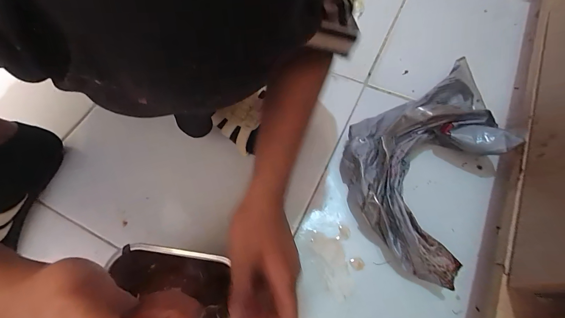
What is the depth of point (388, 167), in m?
0.370
